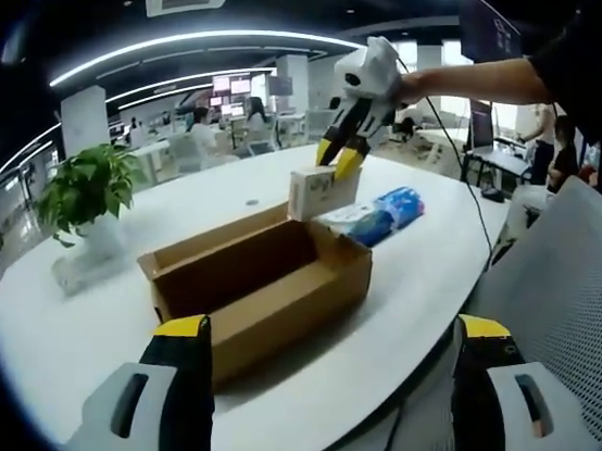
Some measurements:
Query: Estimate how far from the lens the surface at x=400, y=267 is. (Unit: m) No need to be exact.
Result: 0.40 m
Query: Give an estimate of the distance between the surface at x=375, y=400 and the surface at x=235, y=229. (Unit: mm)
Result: 424 mm
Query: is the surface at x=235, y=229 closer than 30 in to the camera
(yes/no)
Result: yes
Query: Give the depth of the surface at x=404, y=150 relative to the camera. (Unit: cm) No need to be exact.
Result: 416 cm
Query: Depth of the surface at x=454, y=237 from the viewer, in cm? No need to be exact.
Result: 45 cm
